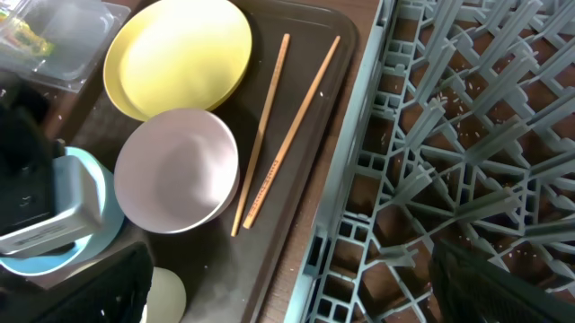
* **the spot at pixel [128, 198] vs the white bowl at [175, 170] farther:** white bowl at [175, 170]
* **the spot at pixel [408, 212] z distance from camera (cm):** 25
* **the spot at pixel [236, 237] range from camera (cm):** 28
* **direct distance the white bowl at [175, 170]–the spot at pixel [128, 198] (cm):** 6
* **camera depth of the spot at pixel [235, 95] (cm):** 34
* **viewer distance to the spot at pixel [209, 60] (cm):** 36
